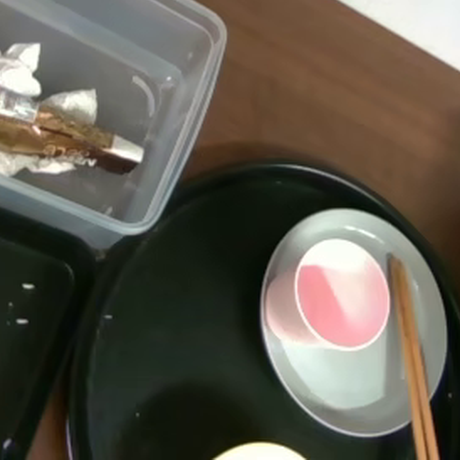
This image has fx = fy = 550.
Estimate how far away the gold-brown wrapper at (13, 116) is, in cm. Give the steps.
Actual size ≈ 3.8 cm
Edge pixels: (1, 148), (21, 96)
Size in the image = √((21 − 1)² + (148 − 96)²) = 56 px
Depth = focal length × actual size / size in the image = 550 × 3.8 / 56 = 37.3 cm
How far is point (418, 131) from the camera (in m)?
0.616
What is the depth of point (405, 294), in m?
0.503
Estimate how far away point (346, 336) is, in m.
0.375
